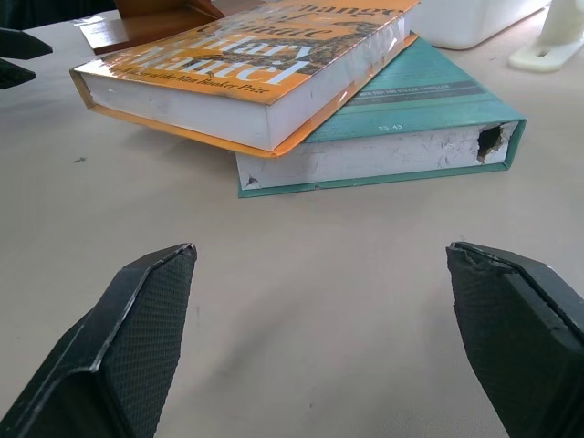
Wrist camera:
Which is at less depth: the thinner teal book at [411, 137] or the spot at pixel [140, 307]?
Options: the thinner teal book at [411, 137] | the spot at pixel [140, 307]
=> the spot at pixel [140, 307]
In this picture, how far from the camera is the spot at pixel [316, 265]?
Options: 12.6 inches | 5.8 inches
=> 5.8 inches
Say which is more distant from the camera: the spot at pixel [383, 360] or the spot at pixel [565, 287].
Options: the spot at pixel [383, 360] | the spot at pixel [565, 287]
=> the spot at pixel [383, 360]
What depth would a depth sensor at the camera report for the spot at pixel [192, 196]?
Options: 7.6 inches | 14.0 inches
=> 7.6 inches
